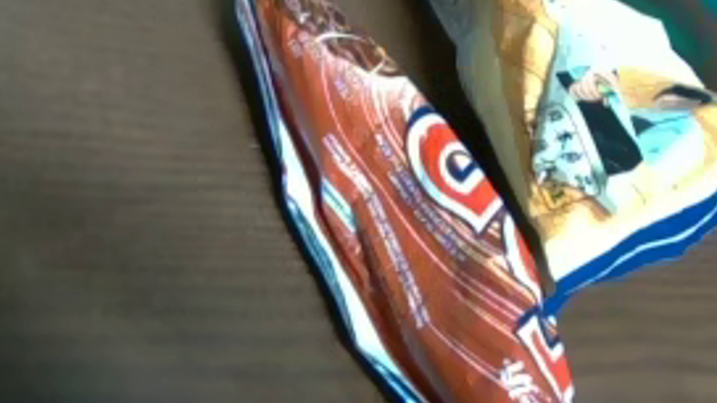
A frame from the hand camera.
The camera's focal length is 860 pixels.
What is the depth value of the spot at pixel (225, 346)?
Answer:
21.1 cm
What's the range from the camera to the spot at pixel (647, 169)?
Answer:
23.4 cm
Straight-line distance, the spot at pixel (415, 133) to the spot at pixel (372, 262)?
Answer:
3.5 cm
